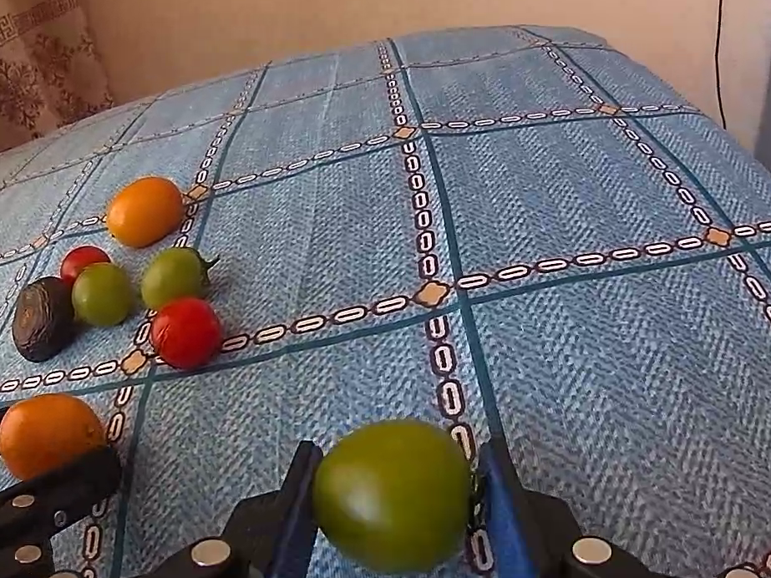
<question>The green tomato less wide than 2 centimeters? Format: JSON</question>
<answer>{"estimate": false}</answer>
